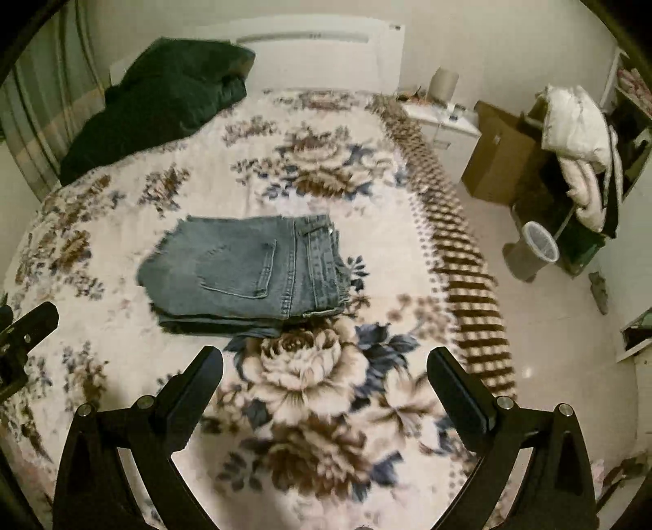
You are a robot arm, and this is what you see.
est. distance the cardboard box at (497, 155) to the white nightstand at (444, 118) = 0.397 m
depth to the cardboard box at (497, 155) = 1.092 m
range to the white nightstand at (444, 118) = 1.059 m
